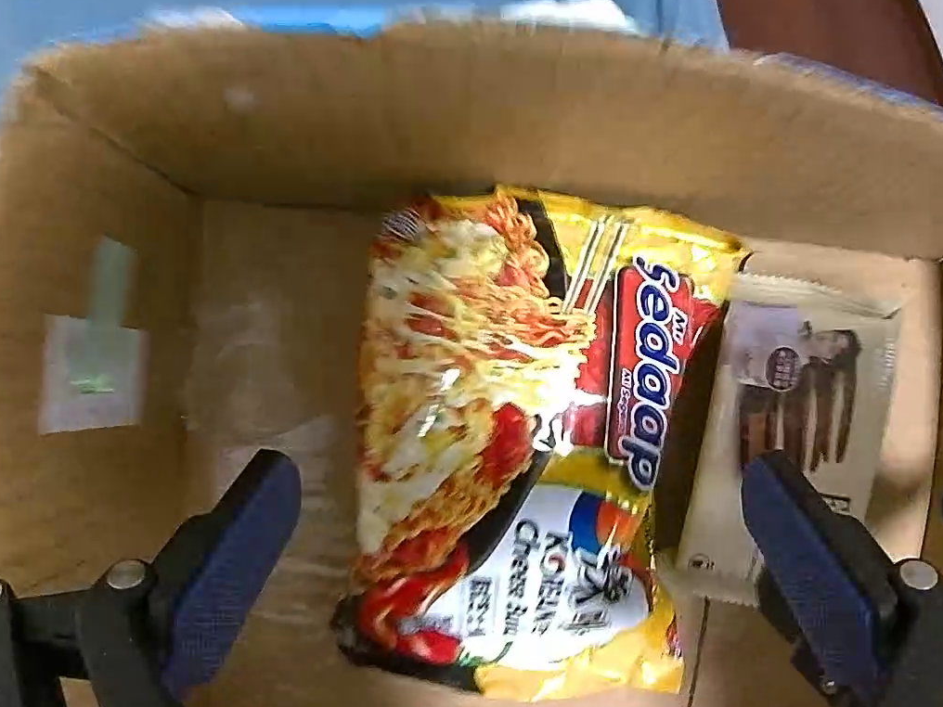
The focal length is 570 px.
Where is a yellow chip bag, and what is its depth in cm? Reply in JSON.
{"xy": [533, 328], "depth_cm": 16.2}
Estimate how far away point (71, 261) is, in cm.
10.8
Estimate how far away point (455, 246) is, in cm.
16.1
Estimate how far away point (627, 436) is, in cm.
15.9
